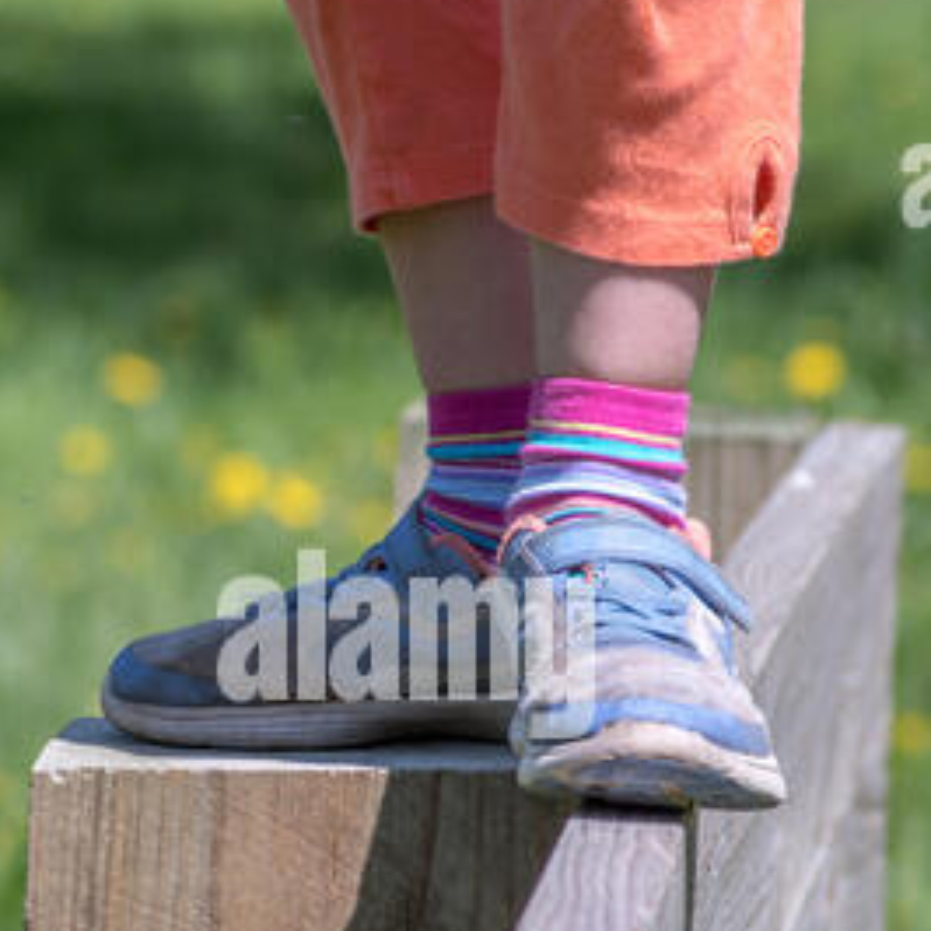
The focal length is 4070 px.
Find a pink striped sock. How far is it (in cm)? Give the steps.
Position in the image: (474, 463)
Edges: (463, 537), (484, 390)
Span in the image = √((484 − 463)² + (537 − 390)²) = 148 px
True span ≈ 5.9 cm
Distance = focal length × true span ÷ span in the image = 4070 × 5.9 ÷ 148 = 162.2 cm
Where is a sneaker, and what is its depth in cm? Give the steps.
Position in the image: (323, 715)
Edges: (106, 708), (488, 635)
Span in the image = √((488 − 106)² + (708 − 635)²) = 389 px
True span ≈ 14.2 cm
Distance = focal length × true span ÷ span in the image = 4070 × 14.2 ÷ 389 = 148.6 cm
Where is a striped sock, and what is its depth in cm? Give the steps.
Position in the image: (603, 453)
Edges: (523, 460), (680, 446)
Span in the image = √((680 − 523)² + (460 − 446)²) = 158 px
True span ≈ 5.8 cm
Distance = focal length × true span ÷ span in the image = 4070 × 5.8 ÷ 158 = 149.4 cm
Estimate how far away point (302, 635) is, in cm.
151.9
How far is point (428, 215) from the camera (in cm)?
160.4
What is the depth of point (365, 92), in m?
1.598
